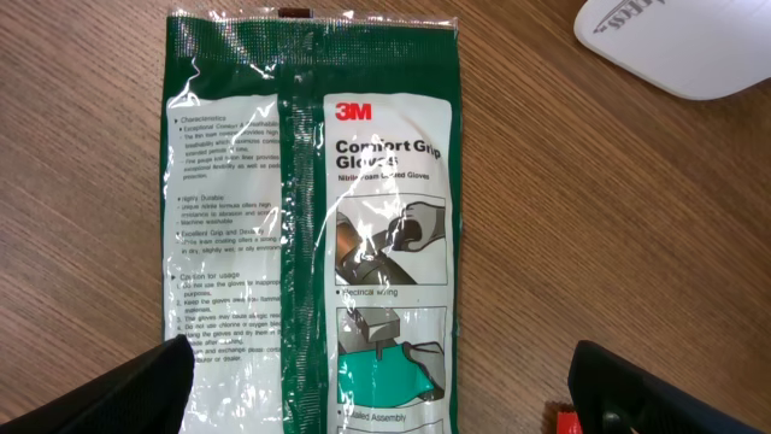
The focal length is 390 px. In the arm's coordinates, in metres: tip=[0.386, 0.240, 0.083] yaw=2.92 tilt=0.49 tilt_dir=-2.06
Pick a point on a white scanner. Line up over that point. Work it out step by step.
White scanner: pixel (692, 44)
Where the gripper would land: (357, 304)
Offset right in the image ≈ 0.148 m
Offset up in the image ≈ 0.115 m
Image right, in the arm's axes = (cos(yaw), sin(yaw)) = (cos(2.92), sin(2.92)) = (-0.976, 0.220)
Image up, in the arm's axes = (-sin(yaw), cos(yaw)) = (-0.220, -0.976)
Move = offset right × image right + offset up × image up = 0.148 × (-0.976, 0.220) + 0.115 × (-0.220, -0.976) = (-0.170, -0.080) m
Target = tip + move = (0.386, 0.240) + (-0.170, -0.080) = (0.216, 0.160) m
Distance to move = √((-0.170)² + (-0.080)²) = 0.188 m
Already lined up (within 0.02 m)? 0.188 ≥ 0.02, so no
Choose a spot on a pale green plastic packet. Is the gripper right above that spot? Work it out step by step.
Pale green plastic packet: pixel (311, 122)
Where the gripper would land: (357, 304)
Offset right in the image ≈ -0.021 m
Offset up in the image ≈ 0.079 m
Image right, in the arm's axes = (cos(yaw), sin(yaw)) = (cos(2.92), sin(2.92)) = (-0.976, 0.220)
Image up, in the arm's axes = (-sin(yaw), cos(yaw)) = (-0.220, -0.976)
Move = offset right × image right + offset up × image up = -0.021 × (-0.976, 0.220) + 0.079 × (-0.220, -0.976) = (0.003, -0.082) m
Target = tip + move = (0.386, 0.240) + (0.003, -0.082) = (0.389, 0.158) m
Distance to move = √(0.003² + (-0.082)²) = 0.082 m
Lined up (within 0.02 m)? 0.082 ≥ 0.02, so no
